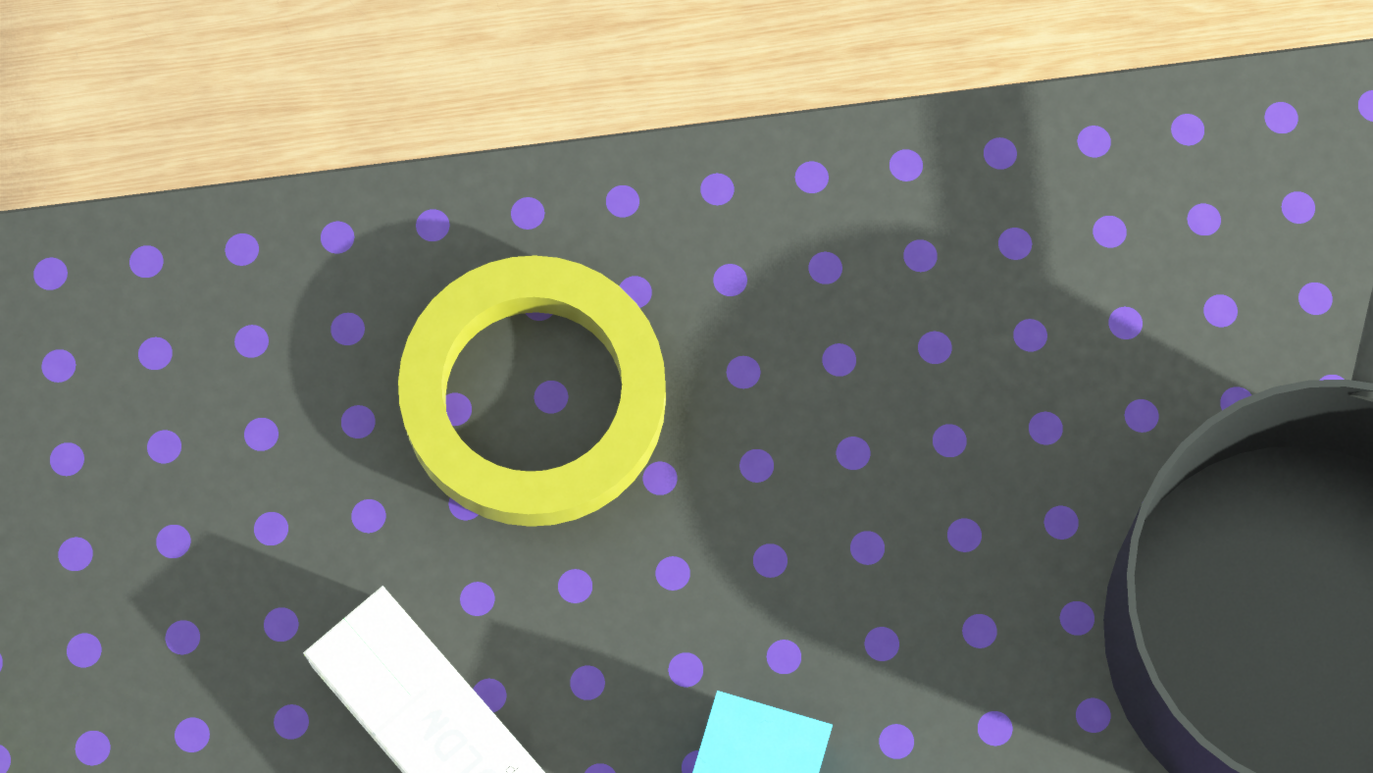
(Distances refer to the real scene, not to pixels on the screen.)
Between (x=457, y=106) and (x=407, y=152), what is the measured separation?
0.049 metres

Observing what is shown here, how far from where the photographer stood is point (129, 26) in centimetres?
238.9

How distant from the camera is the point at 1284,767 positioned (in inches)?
54.34

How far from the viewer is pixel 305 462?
4.647 feet

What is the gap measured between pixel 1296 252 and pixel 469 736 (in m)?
0.415

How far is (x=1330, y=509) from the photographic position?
140.8 centimetres

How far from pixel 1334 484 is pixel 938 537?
0.557ft

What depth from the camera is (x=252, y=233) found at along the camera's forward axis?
4.731ft

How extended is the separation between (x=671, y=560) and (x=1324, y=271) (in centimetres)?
31.0

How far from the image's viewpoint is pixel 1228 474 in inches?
55.58

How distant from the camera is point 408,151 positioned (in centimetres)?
236.6

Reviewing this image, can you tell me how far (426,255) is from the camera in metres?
1.440

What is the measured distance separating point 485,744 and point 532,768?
2.1 centimetres

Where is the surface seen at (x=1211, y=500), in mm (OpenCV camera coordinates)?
(222, 48, 1409)

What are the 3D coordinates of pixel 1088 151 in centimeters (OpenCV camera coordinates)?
(17.5, -10.3, 145.2)

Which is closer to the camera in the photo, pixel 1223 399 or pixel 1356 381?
pixel 1356 381

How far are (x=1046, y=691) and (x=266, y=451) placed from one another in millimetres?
346

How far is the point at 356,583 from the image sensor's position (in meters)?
1.403

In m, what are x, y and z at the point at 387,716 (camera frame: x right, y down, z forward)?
(-0.121, 0.134, 1.351)
